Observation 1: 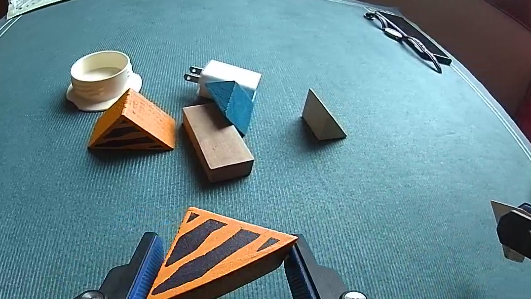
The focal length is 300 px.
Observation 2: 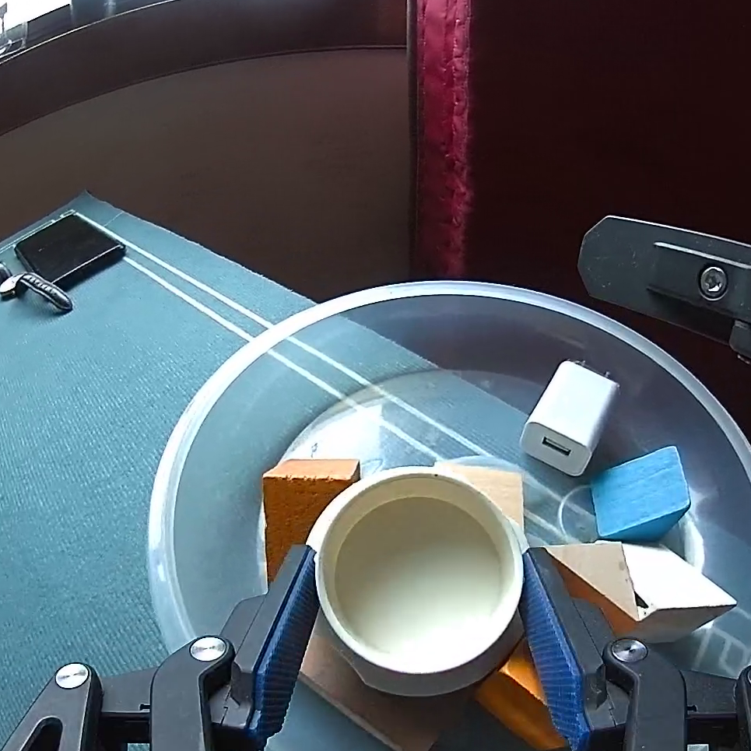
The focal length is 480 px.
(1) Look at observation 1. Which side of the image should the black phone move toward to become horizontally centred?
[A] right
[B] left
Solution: B
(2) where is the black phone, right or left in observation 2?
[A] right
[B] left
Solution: B
